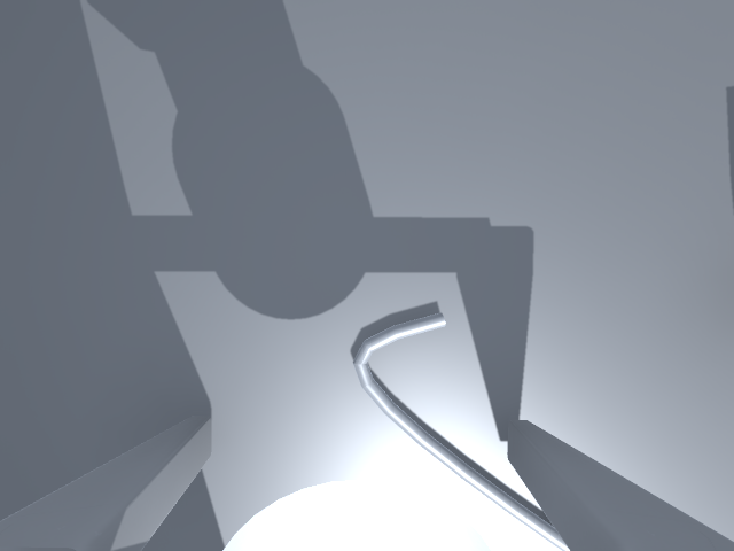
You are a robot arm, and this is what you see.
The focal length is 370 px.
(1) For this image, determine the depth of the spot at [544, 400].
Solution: 13.9 cm
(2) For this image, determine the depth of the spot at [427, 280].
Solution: 13.7 cm
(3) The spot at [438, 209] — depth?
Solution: 13.6 cm
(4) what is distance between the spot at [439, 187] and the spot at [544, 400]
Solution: 9.0 cm
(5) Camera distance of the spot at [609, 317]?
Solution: 13.9 cm
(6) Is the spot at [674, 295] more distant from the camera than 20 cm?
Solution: No
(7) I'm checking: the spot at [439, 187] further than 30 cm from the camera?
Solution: No
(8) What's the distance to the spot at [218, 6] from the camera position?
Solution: 13.2 cm
